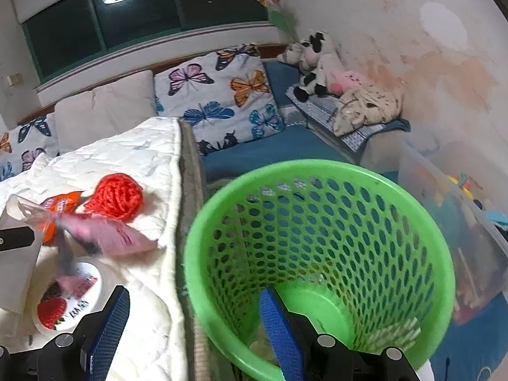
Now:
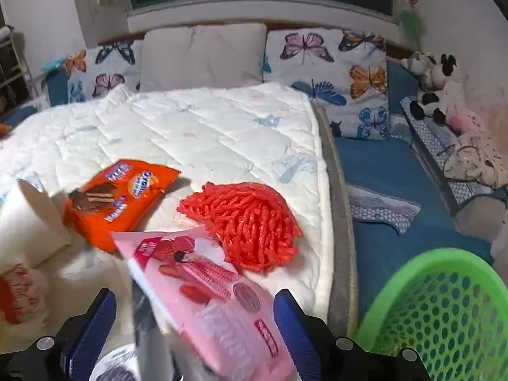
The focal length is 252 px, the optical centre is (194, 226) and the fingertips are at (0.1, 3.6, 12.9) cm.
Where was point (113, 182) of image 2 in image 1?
[45, 209]
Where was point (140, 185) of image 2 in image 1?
[61, 205]
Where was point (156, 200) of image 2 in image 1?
[72, 209]
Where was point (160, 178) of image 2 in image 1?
[72, 198]
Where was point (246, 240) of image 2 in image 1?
[110, 201]
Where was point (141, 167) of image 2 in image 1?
[60, 197]
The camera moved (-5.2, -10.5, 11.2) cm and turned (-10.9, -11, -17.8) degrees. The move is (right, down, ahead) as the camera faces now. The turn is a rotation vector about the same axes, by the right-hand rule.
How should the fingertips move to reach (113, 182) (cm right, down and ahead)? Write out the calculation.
Match in image 1: (45, 209)
Lens distortion: too large to triangulate
Estimated depth ≈ 24.7 cm
Right of the camera ≈ -8.3 cm
Down from the camera ≈ -4.6 cm
From the fingertips = (right, down, depth) - fingertips = (-8.3, -4.6, 24.7) - (0.1, 3.6, 12.9) = (-8.4, -8.2, 11.8) cm
Is that point where the fingertips would close? no
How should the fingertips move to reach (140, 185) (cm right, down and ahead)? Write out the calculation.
Match in image 1: (61, 205)
Lens distortion: too large to triangulate
Estimated depth ≈ 24.2 cm
Right of the camera ≈ -5.3 cm
Down from the camera ≈ -4.1 cm
From the fingertips = (right, down, depth) - fingertips = (-5.3, -4.1, 24.2) - (0.1, 3.6, 12.9) = (-5.4, -7.7, 11.3) cm
Is that point where the fingertips would close? no
